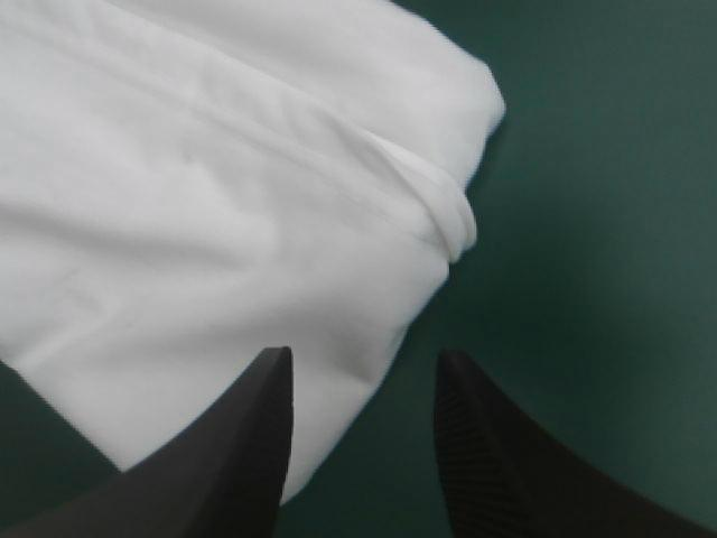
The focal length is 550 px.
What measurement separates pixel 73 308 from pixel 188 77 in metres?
0.103

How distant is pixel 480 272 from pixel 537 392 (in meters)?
0.042

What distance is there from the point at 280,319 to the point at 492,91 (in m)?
0.105

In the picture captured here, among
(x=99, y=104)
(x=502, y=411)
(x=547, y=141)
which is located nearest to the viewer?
(x=502, y=411)

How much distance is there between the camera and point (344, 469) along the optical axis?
0.649 ft

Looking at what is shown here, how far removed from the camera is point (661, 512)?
0.065m

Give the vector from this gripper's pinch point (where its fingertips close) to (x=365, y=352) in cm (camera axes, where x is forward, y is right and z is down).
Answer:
(6.8, 0.2, 0.6)

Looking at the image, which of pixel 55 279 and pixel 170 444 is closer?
pixel 170 444

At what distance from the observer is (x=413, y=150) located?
18.5cm

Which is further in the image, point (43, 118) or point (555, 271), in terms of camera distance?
point (43, 118)

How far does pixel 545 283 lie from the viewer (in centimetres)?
17.6

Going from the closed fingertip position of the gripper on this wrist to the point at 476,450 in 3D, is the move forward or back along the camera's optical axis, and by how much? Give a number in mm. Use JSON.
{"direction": "back", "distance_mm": 35}

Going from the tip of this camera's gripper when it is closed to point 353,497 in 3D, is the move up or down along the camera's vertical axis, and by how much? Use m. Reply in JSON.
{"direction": "down", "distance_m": 0.058}

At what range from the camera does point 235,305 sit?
20.1 centimetres

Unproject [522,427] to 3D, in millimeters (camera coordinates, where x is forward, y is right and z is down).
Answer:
(87, 26, 29)

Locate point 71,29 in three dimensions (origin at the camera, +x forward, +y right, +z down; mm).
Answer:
(229, -117, -88)

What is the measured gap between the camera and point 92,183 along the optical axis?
0.726 ft

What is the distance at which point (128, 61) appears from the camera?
0.723 ft

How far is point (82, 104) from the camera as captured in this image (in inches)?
8.95

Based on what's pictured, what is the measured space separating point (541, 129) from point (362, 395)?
0.106m

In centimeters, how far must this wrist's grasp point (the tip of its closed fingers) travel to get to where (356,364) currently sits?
7.0

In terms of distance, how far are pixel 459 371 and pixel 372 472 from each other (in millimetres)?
106

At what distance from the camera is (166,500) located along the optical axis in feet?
0.216

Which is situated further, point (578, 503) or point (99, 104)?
point (99, 104)

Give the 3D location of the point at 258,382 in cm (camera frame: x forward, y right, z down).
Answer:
(10.0, -1.8, 2.5)

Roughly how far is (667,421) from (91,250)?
0.692ft

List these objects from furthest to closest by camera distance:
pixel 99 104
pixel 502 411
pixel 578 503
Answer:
pixel 99 104 → pixel 502 411 → pixel 578 503
